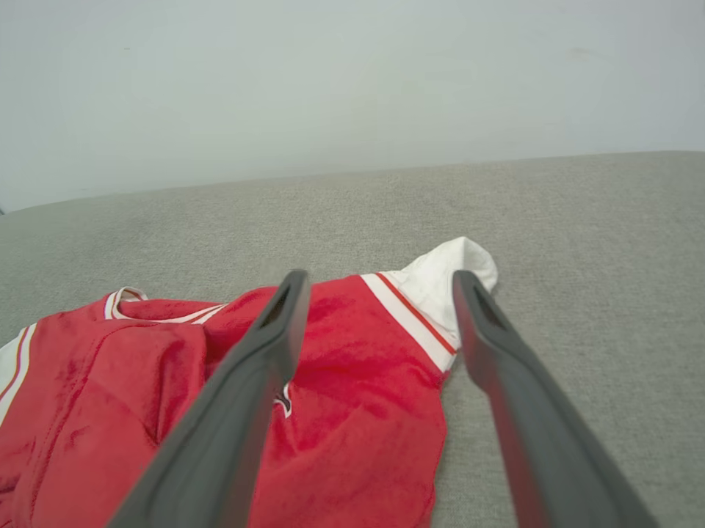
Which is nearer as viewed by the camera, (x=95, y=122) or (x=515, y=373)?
(x=515, y=373)

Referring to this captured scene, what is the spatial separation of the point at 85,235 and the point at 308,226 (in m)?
0.288

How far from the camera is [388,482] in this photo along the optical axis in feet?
0.541

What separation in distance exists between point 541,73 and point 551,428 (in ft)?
1.833

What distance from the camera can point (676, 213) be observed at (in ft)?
0.916

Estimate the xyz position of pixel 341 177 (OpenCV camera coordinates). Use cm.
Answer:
(-1.4, -10.7, 44.2)

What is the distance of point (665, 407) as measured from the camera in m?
0.178

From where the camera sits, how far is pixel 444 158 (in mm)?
582

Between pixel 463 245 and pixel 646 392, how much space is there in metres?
0.131

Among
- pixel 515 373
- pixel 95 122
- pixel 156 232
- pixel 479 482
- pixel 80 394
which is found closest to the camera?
pixel 515 373

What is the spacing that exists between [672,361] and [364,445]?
186 millimetres

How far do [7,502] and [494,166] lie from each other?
1.571ft

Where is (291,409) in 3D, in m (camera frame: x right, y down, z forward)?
(-0.033, 0.078, 0.195)

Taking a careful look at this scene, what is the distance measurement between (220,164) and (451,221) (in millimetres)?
498

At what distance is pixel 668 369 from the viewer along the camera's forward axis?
19.1 centimetres

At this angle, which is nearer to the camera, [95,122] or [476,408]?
[476,408]

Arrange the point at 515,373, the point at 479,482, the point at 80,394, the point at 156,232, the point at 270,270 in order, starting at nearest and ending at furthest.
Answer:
the point at 515,373
the point at 479,482
the point at 80,394
the point at 270,270
the point at 156,232

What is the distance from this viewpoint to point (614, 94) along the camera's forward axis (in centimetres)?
47.4

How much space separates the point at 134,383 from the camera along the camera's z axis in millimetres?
197

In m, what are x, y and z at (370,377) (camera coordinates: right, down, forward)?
(0.011, 0.067, 0.212)

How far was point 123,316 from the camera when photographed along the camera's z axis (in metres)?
0.266

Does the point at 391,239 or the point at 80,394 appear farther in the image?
the point at 391,239

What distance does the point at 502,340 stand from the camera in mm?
79
